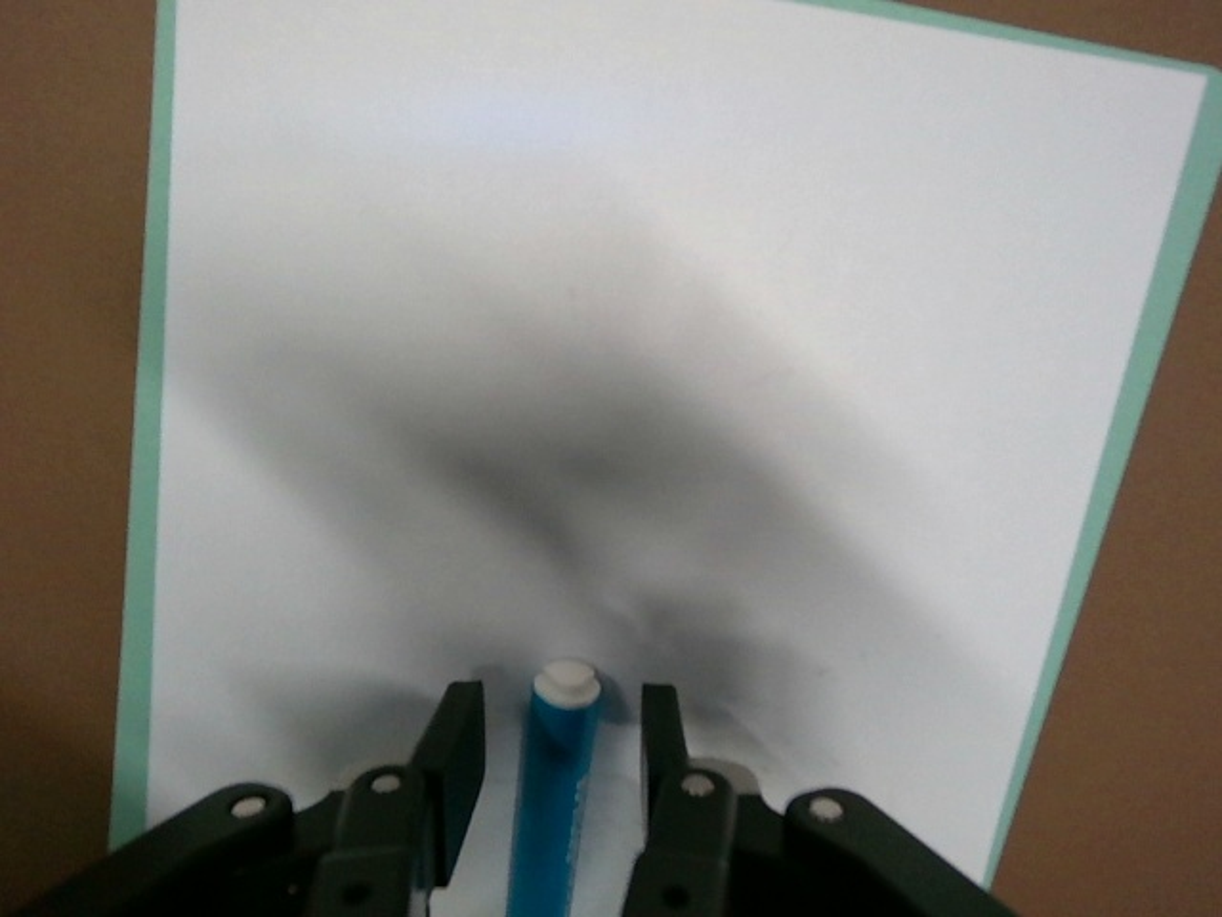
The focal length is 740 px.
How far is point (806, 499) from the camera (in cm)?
16.7
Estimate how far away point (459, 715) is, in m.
0.143
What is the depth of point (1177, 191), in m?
0.156
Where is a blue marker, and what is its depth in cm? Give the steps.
Pixel: (562, 721)
Endpoints: (520, 785), (583, 794)
Apparent size = sqrt((583 - 520)^2 + (794 - 785)^2) = 64 px
Physical size: about 1.4 cm
Depth = focal length * physical size / apparent size = 740 * 1.4 / 64 = 16.2 cm
